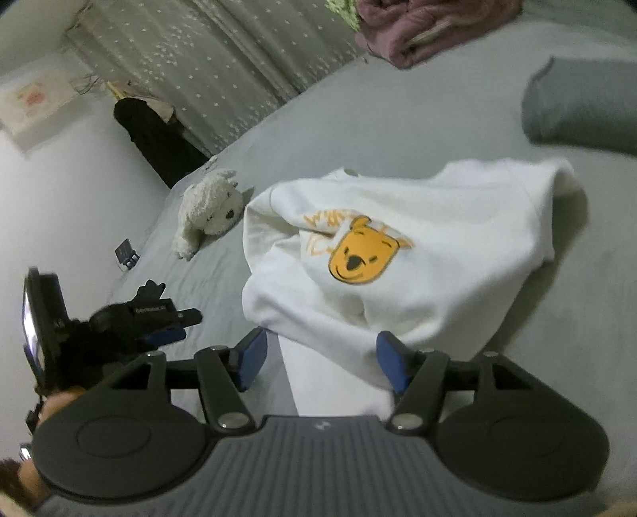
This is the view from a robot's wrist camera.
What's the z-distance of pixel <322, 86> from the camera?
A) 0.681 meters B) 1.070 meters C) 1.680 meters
B
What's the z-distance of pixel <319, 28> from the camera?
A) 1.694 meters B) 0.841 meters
A
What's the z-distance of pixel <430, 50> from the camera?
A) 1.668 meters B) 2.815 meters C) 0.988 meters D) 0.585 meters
D
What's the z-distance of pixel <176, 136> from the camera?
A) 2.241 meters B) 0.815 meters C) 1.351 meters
A
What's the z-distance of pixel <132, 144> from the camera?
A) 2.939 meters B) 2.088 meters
B
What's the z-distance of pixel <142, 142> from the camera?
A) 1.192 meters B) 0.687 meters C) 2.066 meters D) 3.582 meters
C
